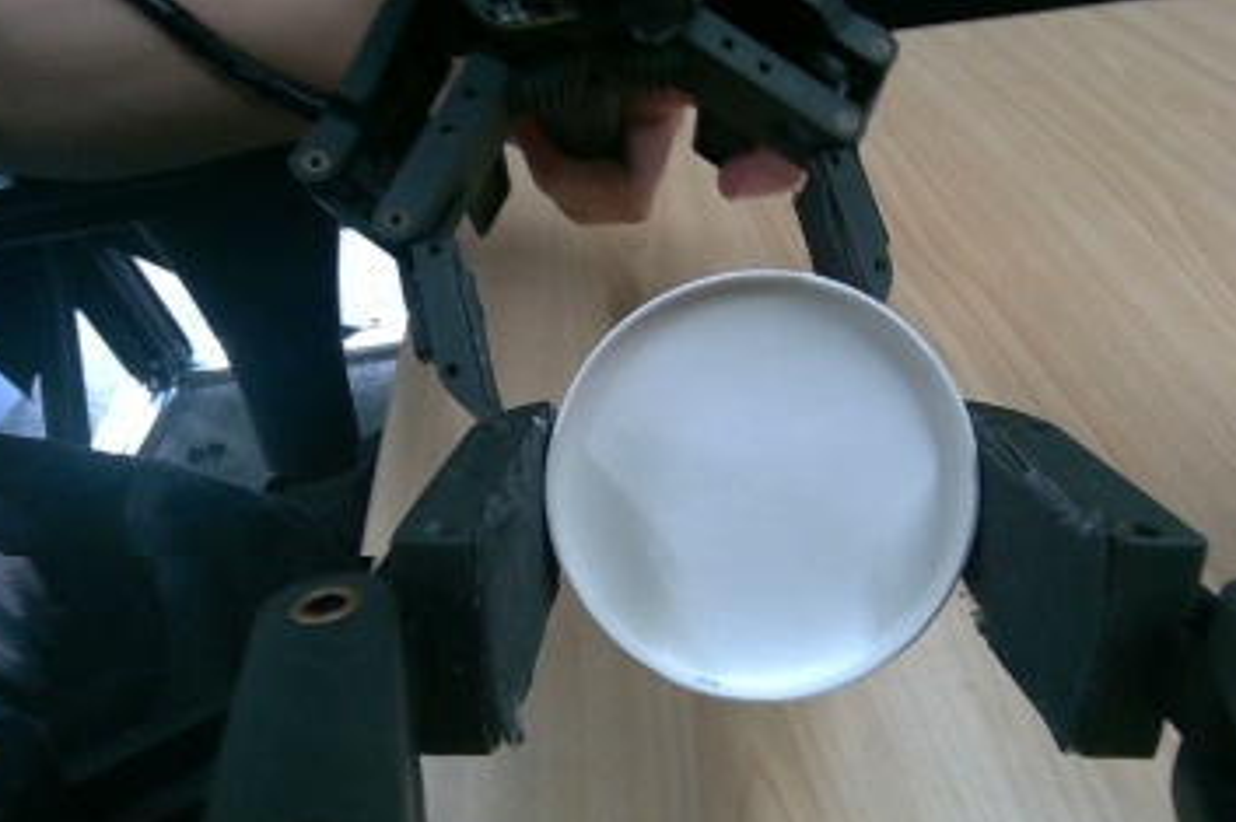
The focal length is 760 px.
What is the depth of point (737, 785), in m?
0.17
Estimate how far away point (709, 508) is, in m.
0.09
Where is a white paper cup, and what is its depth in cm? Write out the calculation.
Position in the image: (765, 463)
Edge pixels: (547, 486), (975, 486)
Apparent span = 975 - 547 = 428 px
Actual span ≈ 5.1 cm
Distance = focal length · actual span / apparent span = 760 · 5.1 / 428 = 9.1 cm
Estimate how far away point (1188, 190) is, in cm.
33.6
